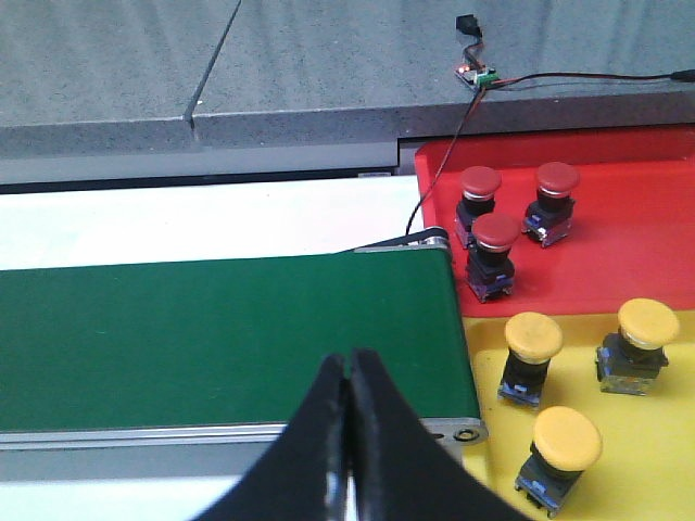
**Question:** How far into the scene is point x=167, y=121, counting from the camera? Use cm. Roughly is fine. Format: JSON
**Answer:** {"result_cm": 57}

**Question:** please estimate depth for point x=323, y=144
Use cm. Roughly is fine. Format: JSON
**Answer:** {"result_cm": 60}

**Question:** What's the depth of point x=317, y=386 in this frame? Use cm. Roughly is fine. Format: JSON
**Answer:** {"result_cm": 10}

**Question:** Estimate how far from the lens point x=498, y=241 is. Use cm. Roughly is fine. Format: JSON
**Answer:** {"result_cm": 43}

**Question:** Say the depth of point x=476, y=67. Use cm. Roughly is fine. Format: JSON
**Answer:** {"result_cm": 57}

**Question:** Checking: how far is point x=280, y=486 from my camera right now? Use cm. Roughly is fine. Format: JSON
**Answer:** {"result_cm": 7}

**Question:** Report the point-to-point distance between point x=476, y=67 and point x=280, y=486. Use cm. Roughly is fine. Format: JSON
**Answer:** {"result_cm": 57}

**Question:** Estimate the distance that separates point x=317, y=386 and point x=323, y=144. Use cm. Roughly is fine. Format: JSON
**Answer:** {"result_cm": 52}

